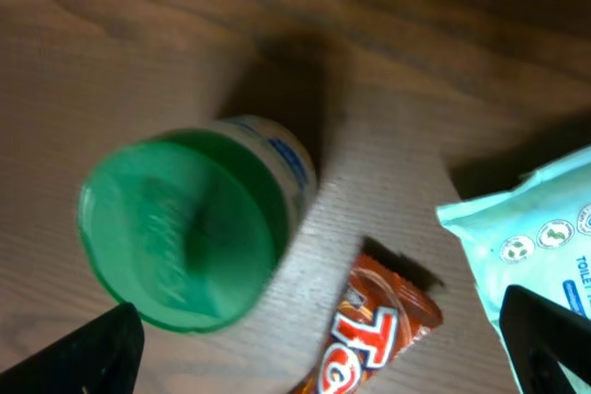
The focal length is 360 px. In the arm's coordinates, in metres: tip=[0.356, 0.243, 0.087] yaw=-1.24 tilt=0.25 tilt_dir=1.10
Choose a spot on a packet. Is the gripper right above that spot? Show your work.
Packet: pixel (557, 235)
Going straight down, the gripper lands at: (344, 219)
Offset right in the picture ≈ 0.090 m
Offset up in the picture ≈ 0.006 m (as if seen from straight overhead; perspective puts the point's pixel below the landing spot)
Picture right, in the arm's axes = (cos(yaw), sin(yaw)) = (cos(-1.24), sin(-1.24)) = (0.325, -0.946)
Picture up, in the arm's axes = (-sin(yaw), cos(yaw)) = (0.946, 0.325)
Move = offset right * picture right + offset up * picture up = 0.090 * (0.325, -0.946) + 0.006 * (0.946, 0.325) = (0.035, -0.083) m
New position = tip + move = (0.356, 0.243) + (0.035, -0.083) = (0.391, 0.160) m
Length of the move = sqrt(0.035^2 + (-0.083)^2) = 0.090 m
Lined up (within 0.02 m)? 0.090 >= 0.02, so no
